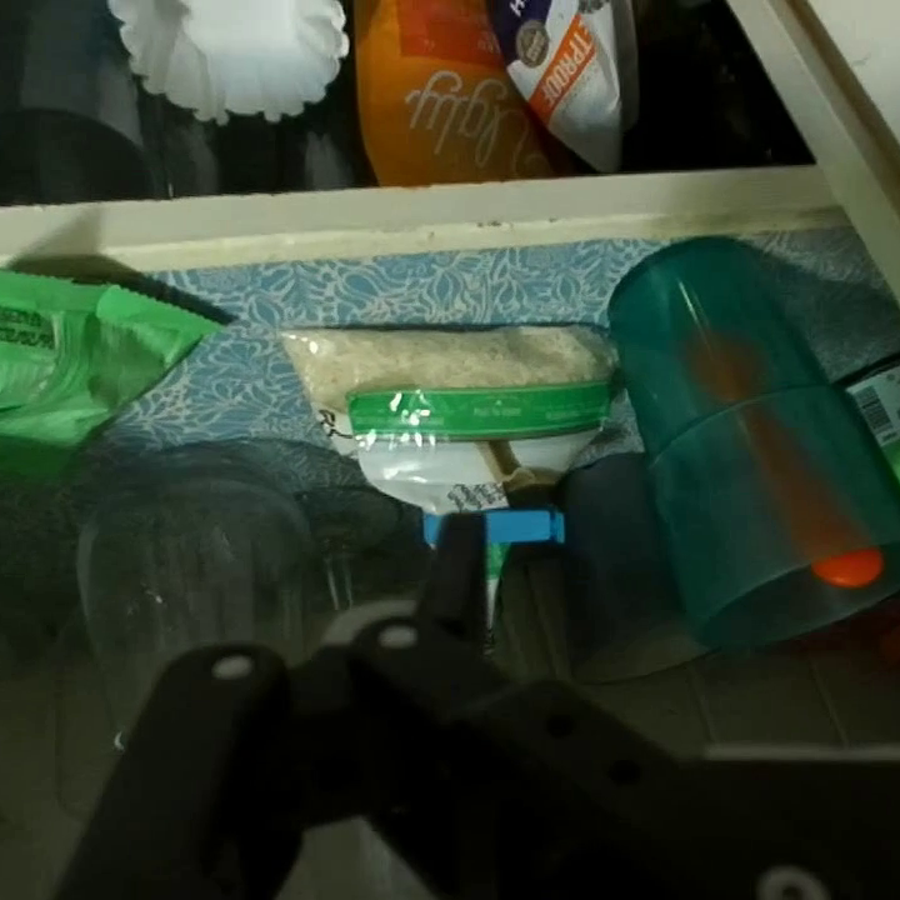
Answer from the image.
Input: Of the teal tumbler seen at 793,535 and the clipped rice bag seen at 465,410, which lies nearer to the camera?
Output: The teal tumbler
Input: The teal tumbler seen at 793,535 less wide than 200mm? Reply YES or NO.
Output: YES
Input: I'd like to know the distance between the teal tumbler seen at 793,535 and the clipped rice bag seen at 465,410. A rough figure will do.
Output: 5in
